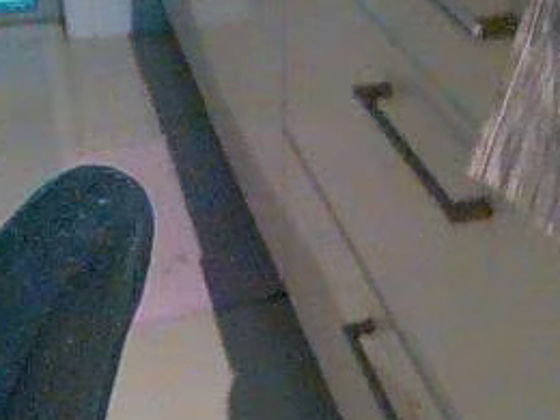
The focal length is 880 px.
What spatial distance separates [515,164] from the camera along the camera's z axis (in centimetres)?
43.6

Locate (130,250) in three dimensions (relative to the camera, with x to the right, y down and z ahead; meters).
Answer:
(-0.016, 0.004, 0.095)

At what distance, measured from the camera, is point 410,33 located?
62.2cm

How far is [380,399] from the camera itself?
82.9cm

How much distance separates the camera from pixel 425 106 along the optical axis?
2.040ft

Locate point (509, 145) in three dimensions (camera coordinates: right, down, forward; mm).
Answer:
(117, -33, 441)

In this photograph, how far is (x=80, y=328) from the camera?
7.9cm

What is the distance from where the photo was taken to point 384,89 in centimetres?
69.2

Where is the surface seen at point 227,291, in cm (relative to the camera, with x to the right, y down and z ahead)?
(-7.5, 11.7, 128.2)

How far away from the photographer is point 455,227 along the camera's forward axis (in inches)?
24.04

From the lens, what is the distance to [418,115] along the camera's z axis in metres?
0.64

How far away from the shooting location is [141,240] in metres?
0.10
